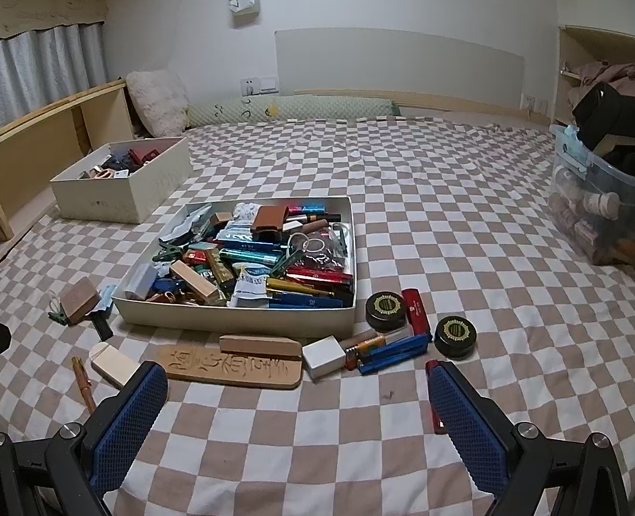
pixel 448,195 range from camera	24 in.
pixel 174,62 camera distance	44 in.
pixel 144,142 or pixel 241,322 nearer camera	Pixel 241,322.
